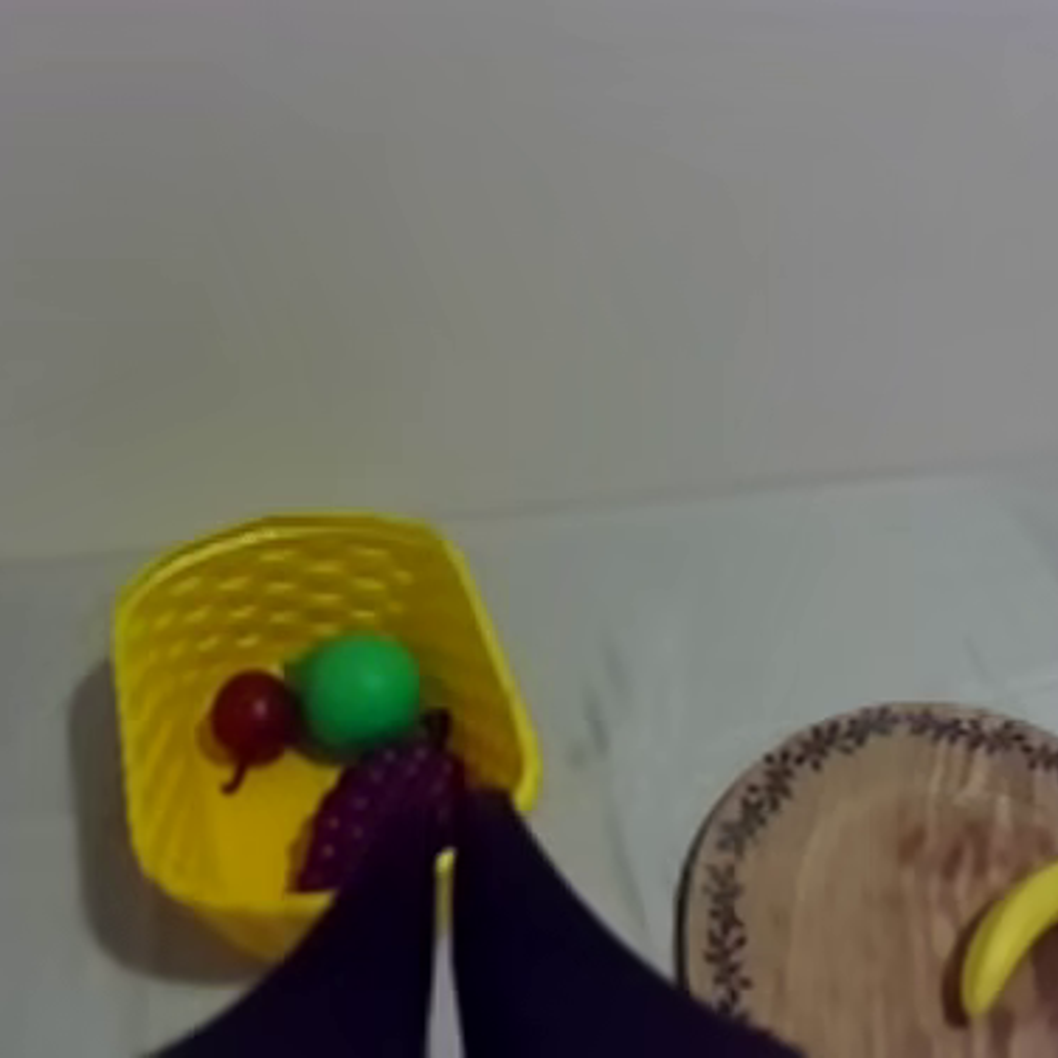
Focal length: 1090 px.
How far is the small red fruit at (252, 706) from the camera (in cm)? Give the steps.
True size ~ 4.9 cm
Edges: (246, 674), (263, 762)
Size in the image = sqrt((263 - 246)**2 + (762 - 674)**2) = 90 px
Depth = focal length * true size / size in the image = 1090 * 4.9 / 90 = 59.3 cm
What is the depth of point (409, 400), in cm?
69.1
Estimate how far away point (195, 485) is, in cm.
70.9
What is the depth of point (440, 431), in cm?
70.6
